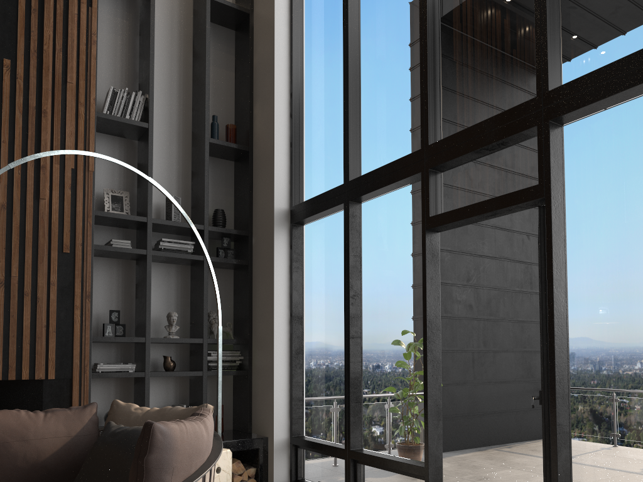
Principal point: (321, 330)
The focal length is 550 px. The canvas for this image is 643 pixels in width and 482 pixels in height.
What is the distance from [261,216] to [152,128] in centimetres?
118

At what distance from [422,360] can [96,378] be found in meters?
2.58

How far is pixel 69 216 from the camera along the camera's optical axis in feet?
13.7

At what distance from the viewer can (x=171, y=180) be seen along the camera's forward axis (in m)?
5.15

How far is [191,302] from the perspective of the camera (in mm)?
5178

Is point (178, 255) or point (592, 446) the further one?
point (178, 255)

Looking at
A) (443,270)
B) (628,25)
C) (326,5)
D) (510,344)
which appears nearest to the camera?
(628,25)

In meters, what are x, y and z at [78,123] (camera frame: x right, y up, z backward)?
(-1.87, 1.60, -4.24)

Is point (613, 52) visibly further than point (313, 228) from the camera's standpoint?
No

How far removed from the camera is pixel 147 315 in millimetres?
4634

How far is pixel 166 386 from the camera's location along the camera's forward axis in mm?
5040

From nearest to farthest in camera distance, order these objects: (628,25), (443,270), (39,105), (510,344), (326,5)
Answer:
(628,25), (39,105), (326,5), (443,270), (510,344)

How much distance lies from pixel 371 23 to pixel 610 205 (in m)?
2.57

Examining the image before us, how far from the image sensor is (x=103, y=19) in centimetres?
487

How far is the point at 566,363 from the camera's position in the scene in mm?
2789

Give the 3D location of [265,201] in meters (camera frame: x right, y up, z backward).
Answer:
(-0.51, 1.18, -5.03)

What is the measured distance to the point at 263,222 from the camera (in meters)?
5.05

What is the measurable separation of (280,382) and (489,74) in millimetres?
2871

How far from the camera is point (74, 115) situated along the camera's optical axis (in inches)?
167

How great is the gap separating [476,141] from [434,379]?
1457 mm

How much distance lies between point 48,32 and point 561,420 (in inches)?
175

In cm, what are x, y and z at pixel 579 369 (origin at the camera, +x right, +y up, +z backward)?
(129, -19, -274)

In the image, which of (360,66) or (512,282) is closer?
(360,66)
